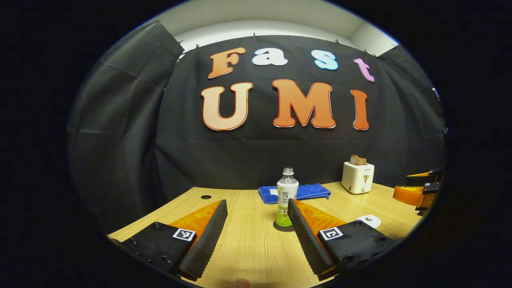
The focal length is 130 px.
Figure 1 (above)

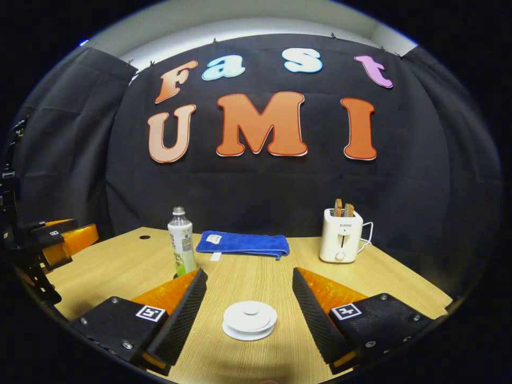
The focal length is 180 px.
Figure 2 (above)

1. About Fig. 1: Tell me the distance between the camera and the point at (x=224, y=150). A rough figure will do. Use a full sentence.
From where the picture was taken, the point at (x=224, y=150) is about 63cm away.
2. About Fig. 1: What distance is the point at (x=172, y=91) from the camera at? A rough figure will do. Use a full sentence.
From where the picture was taken, the point at (x=172, y=91) is about 66cm away.
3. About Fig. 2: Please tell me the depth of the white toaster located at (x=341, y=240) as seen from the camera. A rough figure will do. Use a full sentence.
The white toaster located at (x=341, y=240) has a depth from the camera of 45cm.
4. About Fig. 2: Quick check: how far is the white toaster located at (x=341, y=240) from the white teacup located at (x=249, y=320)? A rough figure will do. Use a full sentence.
A straight line from the white toaster located at (x=341, y=240) to the white teacup located at (x=249, y=320) would be 38cm long.
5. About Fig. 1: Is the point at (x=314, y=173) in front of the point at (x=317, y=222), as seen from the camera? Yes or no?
no
